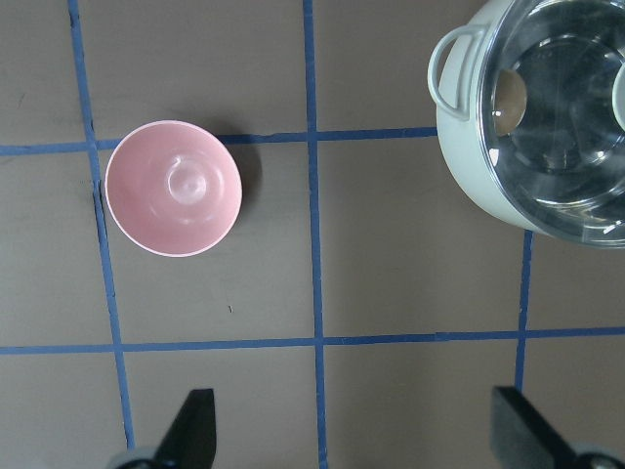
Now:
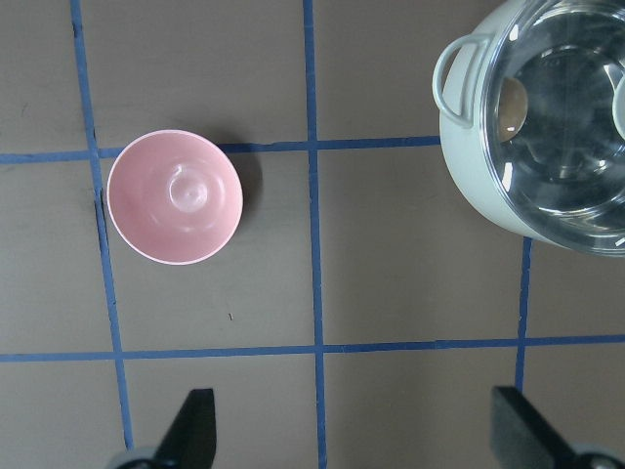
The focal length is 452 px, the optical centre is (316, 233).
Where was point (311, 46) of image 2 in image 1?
[309, 37]
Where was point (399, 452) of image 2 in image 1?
[399, 444]
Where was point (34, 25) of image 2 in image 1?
[32, 17]
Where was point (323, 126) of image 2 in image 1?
[323, 117]
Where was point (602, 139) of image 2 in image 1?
[600, 129]
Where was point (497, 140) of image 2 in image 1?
[494, 132]
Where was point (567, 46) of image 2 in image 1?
[565, 35]
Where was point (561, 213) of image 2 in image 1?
[559, 205]
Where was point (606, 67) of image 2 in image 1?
[605, 57]
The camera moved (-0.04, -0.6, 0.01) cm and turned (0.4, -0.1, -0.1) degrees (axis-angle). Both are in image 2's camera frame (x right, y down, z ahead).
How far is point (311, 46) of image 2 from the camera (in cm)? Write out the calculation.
In image 1: (309, 37)
Lens distortion: small
With the camera's turn undone = (309, 37) rotated by (-0.4, 0.1, 0.1) degrees = (310, 41)
Disparity in y = 41 - 46 = -5 px, too small to triangulate
Depth ≈ 47.2 cm
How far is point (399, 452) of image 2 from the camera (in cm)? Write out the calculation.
In image 1: (399, 444)
Lens distortion: small
With the camera's turn undone = (399, 444) rotated by (-0.4, 0.1, 0.1) degrees = (400, 448)
Disparity in y = 448 - 452 = -4 px, too small to triangulate
Depth ≈ 56.3 cm
